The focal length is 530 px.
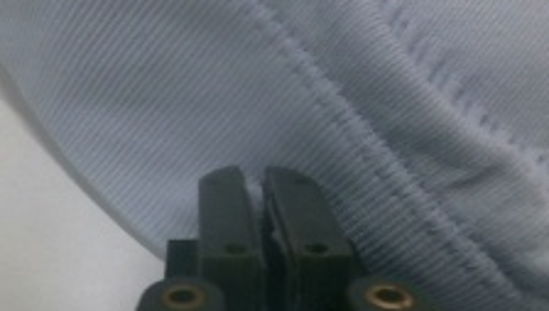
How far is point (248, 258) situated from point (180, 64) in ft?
0.135

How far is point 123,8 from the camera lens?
0.313ft

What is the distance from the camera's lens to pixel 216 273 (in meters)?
0.074

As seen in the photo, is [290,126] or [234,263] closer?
[234,263]

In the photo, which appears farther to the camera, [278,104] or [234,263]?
[278,104]

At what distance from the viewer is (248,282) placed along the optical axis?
0.074 m

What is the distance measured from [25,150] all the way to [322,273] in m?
0.088

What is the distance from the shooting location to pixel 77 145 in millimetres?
108

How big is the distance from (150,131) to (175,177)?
1.0cm

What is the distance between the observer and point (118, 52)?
98 mm

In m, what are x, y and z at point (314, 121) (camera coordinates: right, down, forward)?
(0.007, -0.006, 0.095)

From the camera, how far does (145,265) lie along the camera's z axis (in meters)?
0.107

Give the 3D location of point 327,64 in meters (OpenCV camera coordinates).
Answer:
(0.009, -0.015, 0.094)

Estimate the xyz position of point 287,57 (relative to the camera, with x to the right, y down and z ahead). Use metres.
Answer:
(0.002, -0.017, 0.093)

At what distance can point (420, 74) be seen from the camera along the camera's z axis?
93mm

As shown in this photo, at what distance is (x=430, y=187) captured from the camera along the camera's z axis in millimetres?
93

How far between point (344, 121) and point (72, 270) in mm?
66

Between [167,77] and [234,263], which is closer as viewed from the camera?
[234,263]

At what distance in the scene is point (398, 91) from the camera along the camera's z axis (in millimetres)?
92

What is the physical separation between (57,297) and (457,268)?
0.079 m
